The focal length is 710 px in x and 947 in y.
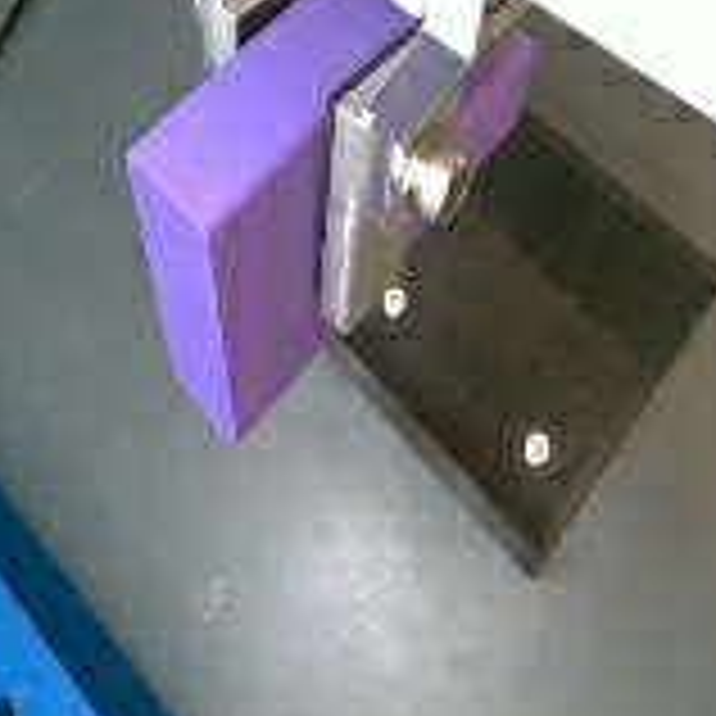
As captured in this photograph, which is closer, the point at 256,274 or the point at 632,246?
the point at 256,274

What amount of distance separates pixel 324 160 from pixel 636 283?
0.629 feet

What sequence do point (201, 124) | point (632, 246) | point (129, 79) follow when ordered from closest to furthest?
point (201, 124) < point (632, 246) < point (129, 79)

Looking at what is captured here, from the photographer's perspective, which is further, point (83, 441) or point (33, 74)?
point (33, 74)

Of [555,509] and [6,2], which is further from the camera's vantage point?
[6,2]

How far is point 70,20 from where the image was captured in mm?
399

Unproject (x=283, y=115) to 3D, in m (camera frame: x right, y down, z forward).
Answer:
(-0.013, -0.031, 0.123)

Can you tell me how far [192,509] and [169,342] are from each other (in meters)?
0.20

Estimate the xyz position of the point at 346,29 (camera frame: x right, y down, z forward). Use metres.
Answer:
(-0.002, -0.046, 0.134)

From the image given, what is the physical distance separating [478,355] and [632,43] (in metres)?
0.24

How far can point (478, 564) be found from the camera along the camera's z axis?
12.01 inches

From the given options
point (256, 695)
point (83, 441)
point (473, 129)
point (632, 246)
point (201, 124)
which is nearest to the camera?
point (201, 124)

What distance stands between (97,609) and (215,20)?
269 millimetres

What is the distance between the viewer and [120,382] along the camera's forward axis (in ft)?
1.17

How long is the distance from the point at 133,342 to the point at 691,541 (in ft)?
0.85

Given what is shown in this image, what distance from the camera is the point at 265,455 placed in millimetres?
333

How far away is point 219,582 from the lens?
12.92 inches

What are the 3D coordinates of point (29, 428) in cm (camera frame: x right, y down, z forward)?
(-17.7, 2.8, 36.4)

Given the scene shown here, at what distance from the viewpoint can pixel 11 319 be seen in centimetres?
37.7

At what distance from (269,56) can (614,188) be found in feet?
0.61

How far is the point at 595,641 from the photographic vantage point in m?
0.29

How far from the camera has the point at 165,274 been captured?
130 mm

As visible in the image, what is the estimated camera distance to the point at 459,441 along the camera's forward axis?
1.007ft
